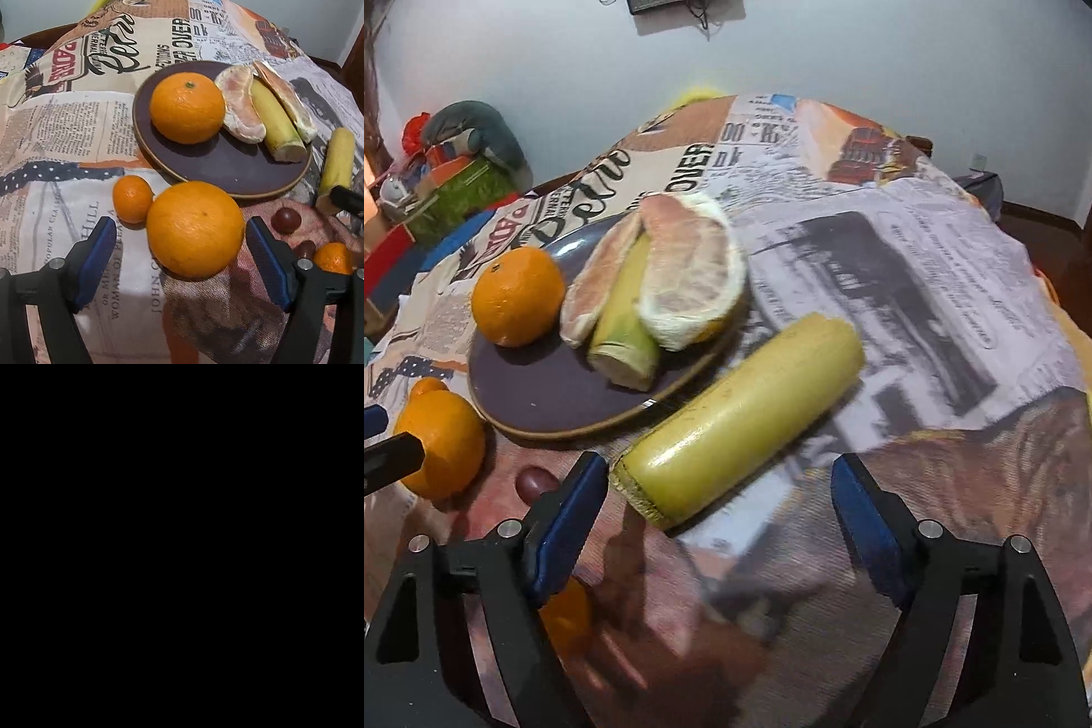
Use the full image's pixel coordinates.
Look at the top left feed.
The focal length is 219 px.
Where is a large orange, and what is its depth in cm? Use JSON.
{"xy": [195, 227], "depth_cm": 11.5}
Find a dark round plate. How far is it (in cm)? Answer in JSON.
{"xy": [217, 172], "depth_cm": 18.7}
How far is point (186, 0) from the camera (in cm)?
46.8
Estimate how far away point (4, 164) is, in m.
0.17
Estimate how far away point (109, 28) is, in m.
0.35
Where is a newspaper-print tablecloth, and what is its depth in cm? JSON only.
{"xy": [40, 154], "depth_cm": 16.6}
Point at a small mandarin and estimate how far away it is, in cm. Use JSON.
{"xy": [132, 199], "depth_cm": 13.6}
